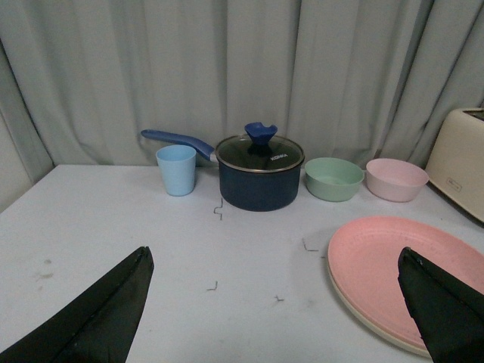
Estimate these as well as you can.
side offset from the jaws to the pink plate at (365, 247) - 183 mm to the right
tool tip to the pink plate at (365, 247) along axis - 277 mm
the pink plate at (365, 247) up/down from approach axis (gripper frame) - 246 mm down
